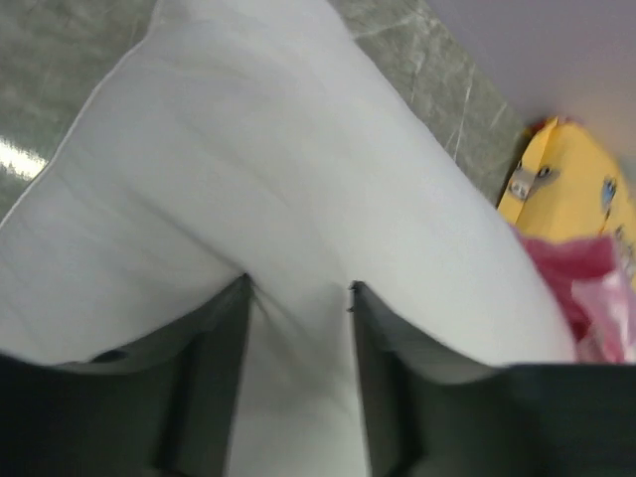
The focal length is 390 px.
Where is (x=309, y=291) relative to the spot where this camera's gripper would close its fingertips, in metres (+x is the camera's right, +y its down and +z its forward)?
(0.003, 0.005, 0.023)

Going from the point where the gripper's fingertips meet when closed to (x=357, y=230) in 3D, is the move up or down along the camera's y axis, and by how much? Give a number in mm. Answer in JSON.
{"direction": "up", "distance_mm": 23}

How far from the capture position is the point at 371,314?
108mm

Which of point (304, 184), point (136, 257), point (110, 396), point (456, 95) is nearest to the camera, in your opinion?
point (110, 396)

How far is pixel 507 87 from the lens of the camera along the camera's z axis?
557 mm

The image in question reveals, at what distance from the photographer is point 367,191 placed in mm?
193

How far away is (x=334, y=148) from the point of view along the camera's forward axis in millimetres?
190

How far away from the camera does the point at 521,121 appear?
60.6cm

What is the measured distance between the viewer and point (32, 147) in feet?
0.854

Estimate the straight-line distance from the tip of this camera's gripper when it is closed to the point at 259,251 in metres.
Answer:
0.029

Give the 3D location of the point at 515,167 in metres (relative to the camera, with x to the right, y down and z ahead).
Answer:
(0.308, -0.114, 0.600)

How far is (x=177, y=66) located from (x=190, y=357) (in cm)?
14.5

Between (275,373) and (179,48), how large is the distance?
6.01 inches

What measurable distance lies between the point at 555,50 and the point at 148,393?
0.586 metres

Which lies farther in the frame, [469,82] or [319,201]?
[469,82]

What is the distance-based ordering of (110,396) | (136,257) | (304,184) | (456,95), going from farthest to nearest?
(456,95) → (304,184) → (136,257) → (110,396)

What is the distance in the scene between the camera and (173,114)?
170mm

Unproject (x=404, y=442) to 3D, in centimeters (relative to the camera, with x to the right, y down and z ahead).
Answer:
(1.5, 3.4, 6.5)

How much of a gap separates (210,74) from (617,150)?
667mm

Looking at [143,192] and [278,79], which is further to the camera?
[278,79]

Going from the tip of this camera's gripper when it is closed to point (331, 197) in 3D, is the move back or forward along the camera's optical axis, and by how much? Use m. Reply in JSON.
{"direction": "forward", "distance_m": 0.034}

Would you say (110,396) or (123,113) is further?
(123,113)

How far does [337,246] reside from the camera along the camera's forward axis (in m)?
0.181

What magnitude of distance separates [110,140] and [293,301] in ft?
0.340

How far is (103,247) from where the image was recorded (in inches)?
6.18

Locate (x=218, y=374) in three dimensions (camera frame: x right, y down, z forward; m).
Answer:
(-0.026, 0.035, 0.102)

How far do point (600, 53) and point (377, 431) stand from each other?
561mm
